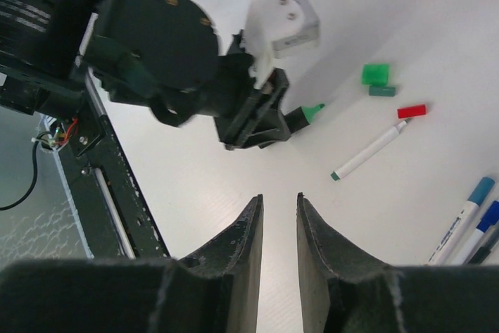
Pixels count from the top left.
Looking down the gripper's axis, the fingertips are behind the blue cap at <481, 193> by 9.1 centimetres.
Measured left/right from the fingertips, the green cap at <374, 73> sits 11.3 centimetres to the right.
To reach the white pen at <393, 132>, the hand has to go right.
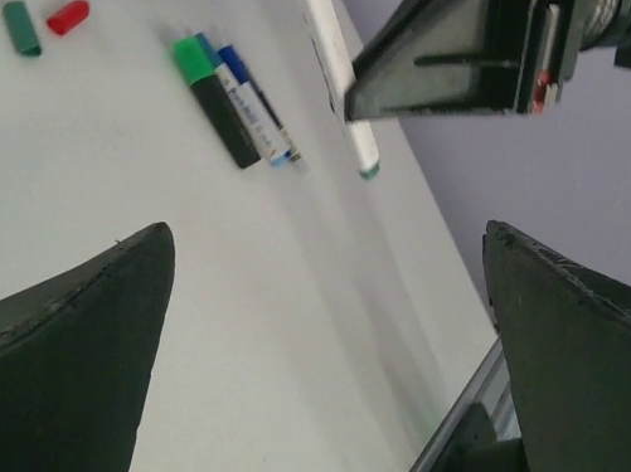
Looking down the gripper's axis, the fingertips are behind the thick black-barrelled marker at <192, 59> by 23.3 centimetres.
Measured left/right from the fingertips, the thick black-barrelled marker sits 10.1 centimetres to the left.
